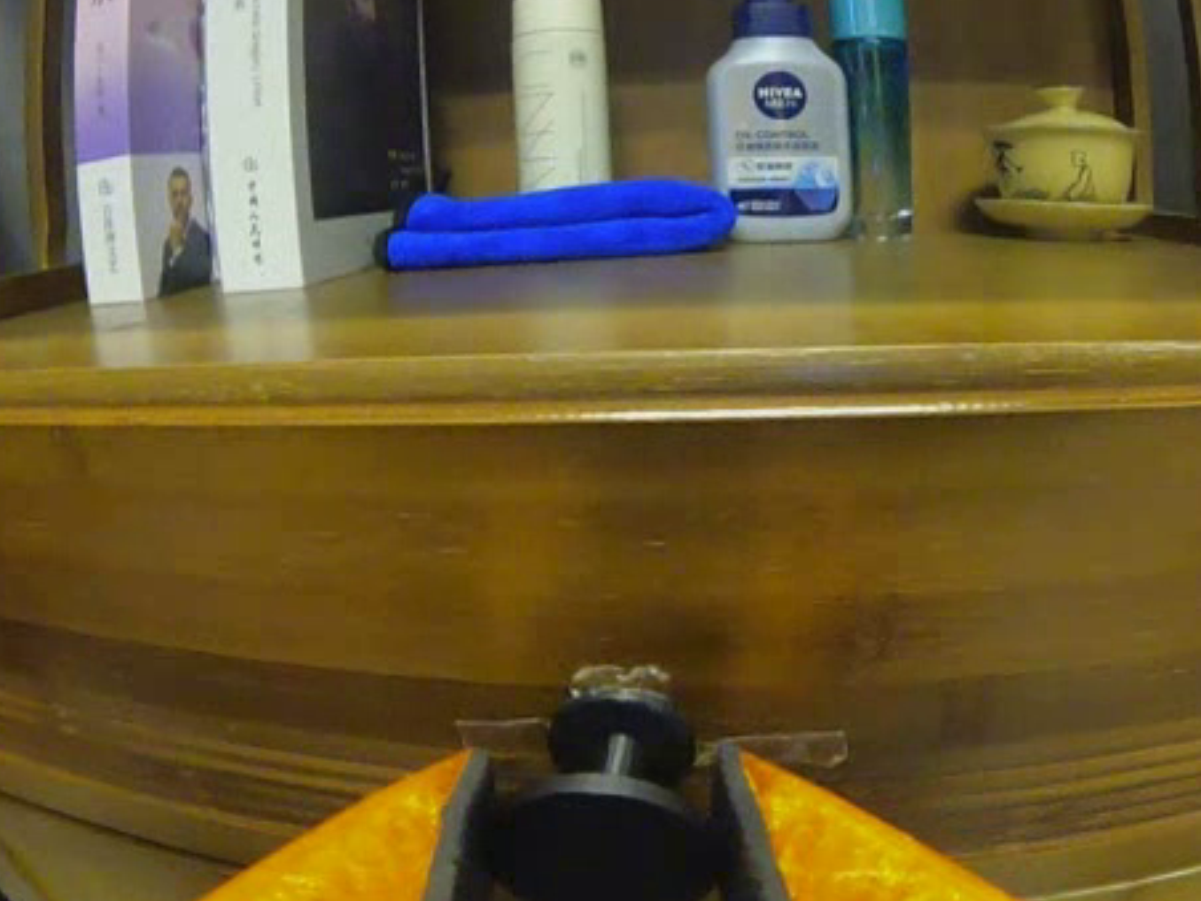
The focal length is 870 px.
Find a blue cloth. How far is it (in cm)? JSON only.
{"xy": [607, 219], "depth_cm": 32.8}
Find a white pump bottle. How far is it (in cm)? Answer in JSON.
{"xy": [559, 81], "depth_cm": 36.0}
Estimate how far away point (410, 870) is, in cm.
10.2
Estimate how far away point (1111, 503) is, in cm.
13.9
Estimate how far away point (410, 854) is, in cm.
10.6
